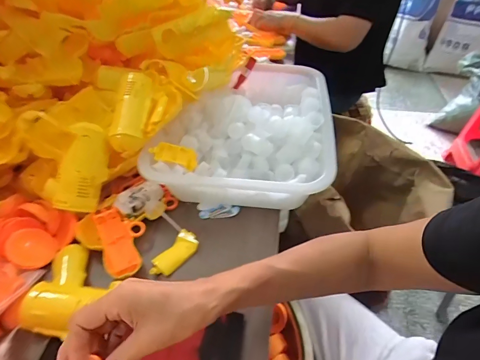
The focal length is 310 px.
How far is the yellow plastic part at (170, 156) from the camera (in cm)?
50.1
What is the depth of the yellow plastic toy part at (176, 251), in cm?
45.6
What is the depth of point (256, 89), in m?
0.546
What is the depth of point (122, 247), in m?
0.445
